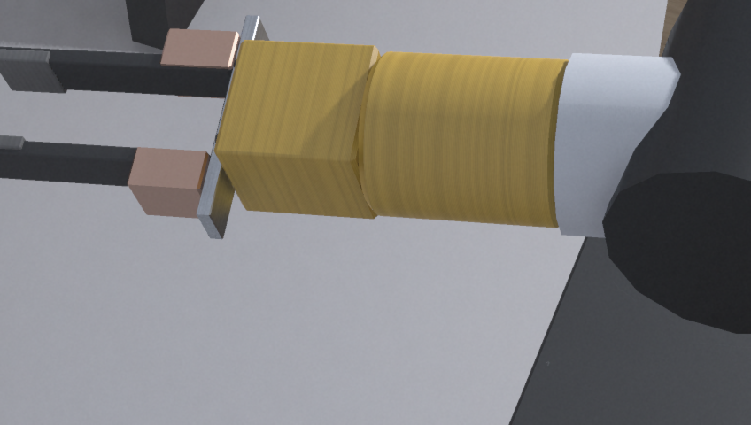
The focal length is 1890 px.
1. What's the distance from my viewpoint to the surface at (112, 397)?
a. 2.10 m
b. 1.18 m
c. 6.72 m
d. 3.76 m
a
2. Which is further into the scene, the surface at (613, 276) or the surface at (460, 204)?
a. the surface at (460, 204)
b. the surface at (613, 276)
b
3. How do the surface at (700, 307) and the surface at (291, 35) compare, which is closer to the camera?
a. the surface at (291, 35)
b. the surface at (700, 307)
b
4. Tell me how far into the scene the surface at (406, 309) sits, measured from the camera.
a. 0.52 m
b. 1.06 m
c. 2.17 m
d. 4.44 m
c
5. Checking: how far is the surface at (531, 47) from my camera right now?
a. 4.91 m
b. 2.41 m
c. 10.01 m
b
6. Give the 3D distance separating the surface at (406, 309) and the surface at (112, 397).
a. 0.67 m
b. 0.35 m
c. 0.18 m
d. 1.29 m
b
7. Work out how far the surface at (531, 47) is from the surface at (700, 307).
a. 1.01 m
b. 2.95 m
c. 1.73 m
c
